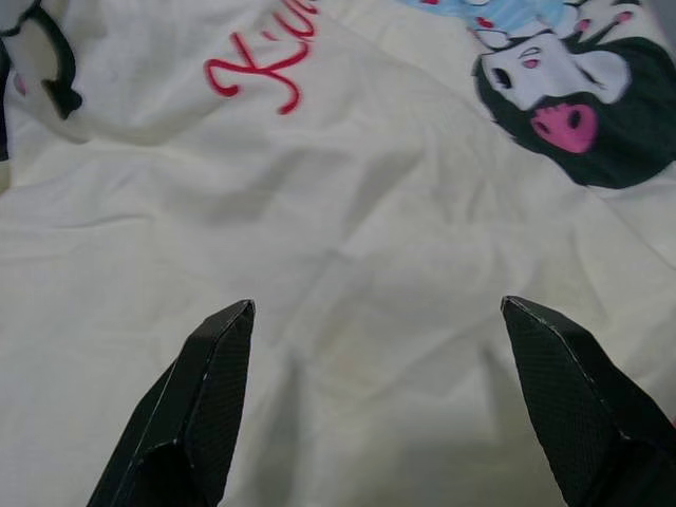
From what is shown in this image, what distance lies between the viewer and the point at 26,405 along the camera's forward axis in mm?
136

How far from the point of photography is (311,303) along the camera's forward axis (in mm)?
154

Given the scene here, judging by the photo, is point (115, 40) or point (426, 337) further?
point (115, 40)

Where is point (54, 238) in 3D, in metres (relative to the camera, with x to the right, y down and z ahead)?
(-0.115, -0.003, 0.175)

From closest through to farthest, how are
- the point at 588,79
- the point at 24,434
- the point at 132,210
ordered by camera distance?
1. the point at 24,434
2. the point at 132,210
3. the point at 588,79

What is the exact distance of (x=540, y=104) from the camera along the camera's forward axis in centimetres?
26.8

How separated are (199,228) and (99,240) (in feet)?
0.136

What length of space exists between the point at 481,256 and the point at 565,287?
0.126 feet

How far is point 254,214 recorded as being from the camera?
0.562 ft

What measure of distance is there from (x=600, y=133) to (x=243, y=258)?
21.8 cm

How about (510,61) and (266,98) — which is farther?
(510,61)

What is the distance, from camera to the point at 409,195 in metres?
0.172

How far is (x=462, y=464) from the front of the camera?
14.1 centimetres

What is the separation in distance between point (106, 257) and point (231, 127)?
0.073 metres

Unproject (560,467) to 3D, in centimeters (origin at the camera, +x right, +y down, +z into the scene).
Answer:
(4.3, 4.2, 8.2)

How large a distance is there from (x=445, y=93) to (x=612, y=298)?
11.7 cm

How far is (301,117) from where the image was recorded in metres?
0.180

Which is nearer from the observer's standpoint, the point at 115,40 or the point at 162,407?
the point at 162,407

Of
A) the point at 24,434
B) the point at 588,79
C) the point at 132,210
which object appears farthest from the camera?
the point at 588,79

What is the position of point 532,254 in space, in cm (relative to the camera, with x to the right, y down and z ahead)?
(8.0, 0.3, 17.4)

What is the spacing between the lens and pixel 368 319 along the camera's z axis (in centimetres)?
15.4

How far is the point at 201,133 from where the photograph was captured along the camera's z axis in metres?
0.185
